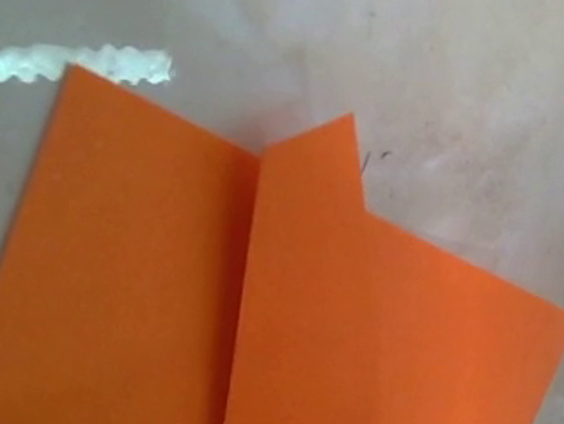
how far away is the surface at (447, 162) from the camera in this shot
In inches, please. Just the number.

3.5

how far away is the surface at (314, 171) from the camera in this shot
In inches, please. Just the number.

2.8

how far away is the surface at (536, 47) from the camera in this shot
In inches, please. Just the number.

3.8

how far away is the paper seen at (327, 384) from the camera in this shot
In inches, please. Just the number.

3.2

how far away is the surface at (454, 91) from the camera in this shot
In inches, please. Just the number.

3.4

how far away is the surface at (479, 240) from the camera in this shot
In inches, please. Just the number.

3.9

